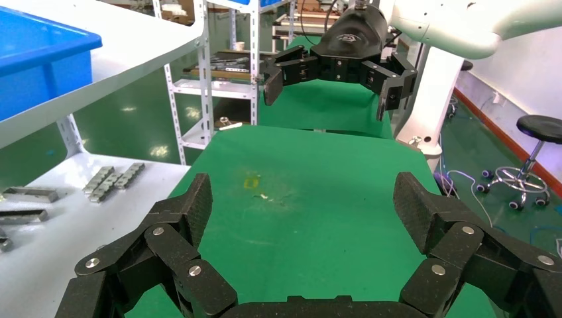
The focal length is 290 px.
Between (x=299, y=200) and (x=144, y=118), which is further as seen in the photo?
(x=144, y=118)

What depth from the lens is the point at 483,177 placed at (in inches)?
81.95

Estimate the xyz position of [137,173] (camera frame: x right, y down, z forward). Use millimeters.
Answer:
(-399, 31, 794)

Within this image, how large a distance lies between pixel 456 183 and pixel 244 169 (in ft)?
6.198

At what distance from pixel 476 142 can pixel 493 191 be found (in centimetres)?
68.7

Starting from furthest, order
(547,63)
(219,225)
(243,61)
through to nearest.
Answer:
(547,63), (243,61), (219,225)

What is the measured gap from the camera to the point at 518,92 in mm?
2381

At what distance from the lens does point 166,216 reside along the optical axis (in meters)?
0.116

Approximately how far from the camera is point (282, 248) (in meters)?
0.493

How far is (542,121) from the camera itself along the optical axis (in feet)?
5.870

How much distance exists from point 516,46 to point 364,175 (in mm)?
2735

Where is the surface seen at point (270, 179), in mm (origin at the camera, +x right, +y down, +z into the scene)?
(-25, 37, 651)

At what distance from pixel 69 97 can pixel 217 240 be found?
302 mm

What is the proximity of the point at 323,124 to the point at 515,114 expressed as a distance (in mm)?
2040

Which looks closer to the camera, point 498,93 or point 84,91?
point 84,91

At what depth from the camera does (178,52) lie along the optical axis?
57.5cm

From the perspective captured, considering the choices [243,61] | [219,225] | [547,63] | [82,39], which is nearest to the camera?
[82,39]

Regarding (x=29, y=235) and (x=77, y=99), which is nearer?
(x=77, y=99)

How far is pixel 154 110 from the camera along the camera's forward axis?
2.626 meters

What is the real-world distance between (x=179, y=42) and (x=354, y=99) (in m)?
0.885

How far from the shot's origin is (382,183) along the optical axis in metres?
0.661

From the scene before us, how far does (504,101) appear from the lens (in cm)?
253.0

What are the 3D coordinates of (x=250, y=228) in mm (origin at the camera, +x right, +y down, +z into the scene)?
(-56, 120, 528)
